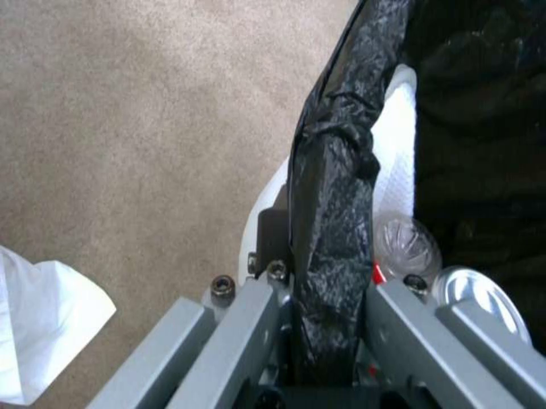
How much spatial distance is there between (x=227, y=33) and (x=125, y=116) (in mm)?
325

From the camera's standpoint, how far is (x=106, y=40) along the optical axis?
0.54 m

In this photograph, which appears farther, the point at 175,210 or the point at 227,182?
the point at 227,182

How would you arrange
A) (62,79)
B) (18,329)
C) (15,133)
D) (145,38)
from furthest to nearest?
(145,38)
(62,79)
(15,133)
(18,329)

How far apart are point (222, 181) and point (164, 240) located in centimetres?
14.2

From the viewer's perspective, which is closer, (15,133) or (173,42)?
(15,133)

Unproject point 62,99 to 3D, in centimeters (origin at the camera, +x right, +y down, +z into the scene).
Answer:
(-35.2, -13.1, 46.3)

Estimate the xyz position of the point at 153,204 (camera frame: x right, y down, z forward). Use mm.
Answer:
(-204, 2, 474)

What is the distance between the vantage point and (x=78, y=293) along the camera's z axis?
1.259ft

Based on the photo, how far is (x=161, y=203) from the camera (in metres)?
0.48

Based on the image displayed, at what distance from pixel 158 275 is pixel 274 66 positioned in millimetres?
505

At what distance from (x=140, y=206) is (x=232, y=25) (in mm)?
449

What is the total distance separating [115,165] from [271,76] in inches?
16.29

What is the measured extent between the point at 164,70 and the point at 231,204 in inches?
9.99

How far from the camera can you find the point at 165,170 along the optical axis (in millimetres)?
504

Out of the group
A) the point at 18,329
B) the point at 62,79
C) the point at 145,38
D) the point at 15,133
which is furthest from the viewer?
the point at 145,38

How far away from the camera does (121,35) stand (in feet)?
1.83

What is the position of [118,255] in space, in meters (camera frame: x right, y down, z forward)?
(-0.237, 0.060, 0.426)

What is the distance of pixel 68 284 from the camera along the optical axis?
1.253ft

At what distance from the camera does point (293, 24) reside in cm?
85.0

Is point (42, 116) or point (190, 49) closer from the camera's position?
point (42, 116)

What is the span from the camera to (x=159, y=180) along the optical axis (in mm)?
493

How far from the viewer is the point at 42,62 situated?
46.8cm
